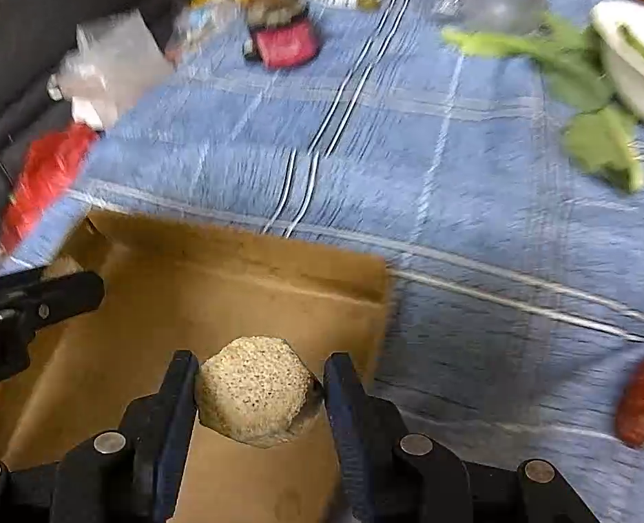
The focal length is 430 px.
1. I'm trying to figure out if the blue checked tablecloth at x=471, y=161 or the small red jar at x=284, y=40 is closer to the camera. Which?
blue checked tablecloth
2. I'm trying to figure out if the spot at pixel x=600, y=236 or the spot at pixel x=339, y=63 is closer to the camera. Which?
spot at pixel x=600, y=236
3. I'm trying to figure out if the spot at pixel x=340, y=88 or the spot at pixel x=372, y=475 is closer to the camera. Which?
spot at pixel x=372, y=475
